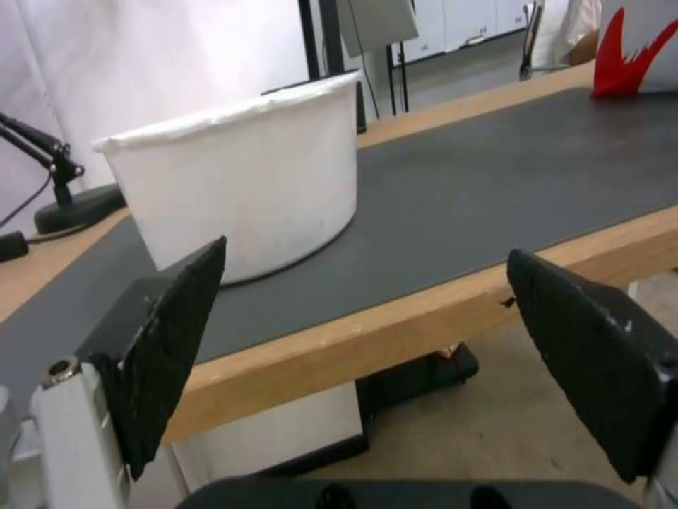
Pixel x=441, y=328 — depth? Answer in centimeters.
21.4 centimeters.
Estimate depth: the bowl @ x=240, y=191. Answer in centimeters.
24.2 centimeters.
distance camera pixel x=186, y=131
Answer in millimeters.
211 millimeters.
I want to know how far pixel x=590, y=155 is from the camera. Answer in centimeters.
33.2 centimeters.
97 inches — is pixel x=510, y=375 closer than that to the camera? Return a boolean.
True
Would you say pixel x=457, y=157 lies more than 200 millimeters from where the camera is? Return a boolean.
True
